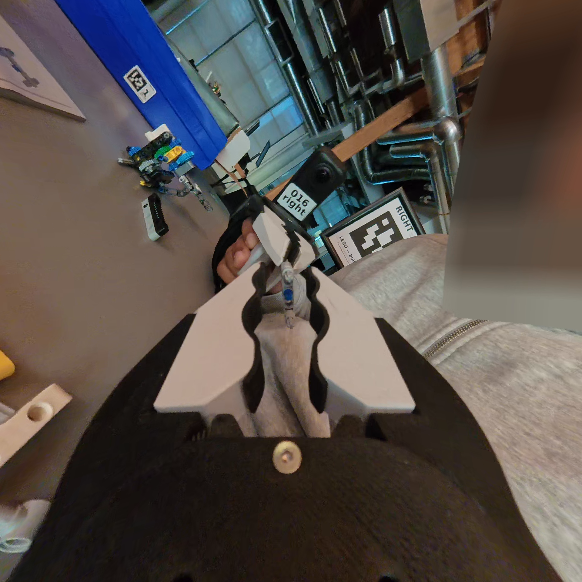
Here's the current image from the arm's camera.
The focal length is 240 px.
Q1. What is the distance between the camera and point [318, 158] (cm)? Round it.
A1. Approx. 26 cm.

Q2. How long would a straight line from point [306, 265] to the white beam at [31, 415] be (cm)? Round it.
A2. Approx. 16 cm.

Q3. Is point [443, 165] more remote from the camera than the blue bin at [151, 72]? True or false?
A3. True.

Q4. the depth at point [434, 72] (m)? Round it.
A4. Approx. 2.14 m.

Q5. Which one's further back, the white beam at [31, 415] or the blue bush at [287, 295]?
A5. The blue bush.

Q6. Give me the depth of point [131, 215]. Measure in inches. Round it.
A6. Approx. 8 in.

